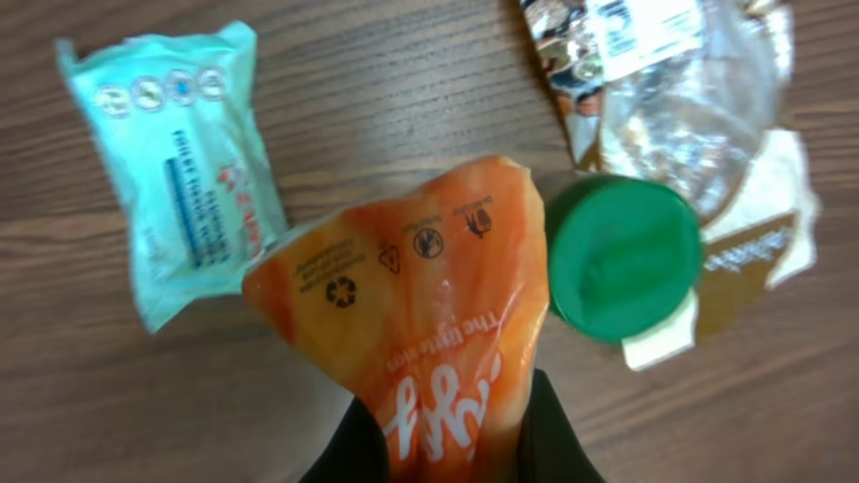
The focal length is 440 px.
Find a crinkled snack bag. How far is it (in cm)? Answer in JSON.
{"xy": [400, 290], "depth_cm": 7.0}
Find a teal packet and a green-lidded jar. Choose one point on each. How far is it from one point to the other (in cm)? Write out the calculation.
Teal packet: pixel (159, 87), depth ≈ 18.3 cm
Green-lidded jar: pixel (622, 223), depth ≈ 16.4 cm
Gap across the image ≈ 19.6 cm
Depth gap = 18.3 - 16.4 = 1.9 cm
Straight-line distance = √(gap across the image² + depth gap²) = √(19.6² + 1.9²) = 19.7 cm
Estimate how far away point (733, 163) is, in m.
0.228
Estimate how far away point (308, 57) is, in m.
0.211
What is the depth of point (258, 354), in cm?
23.7
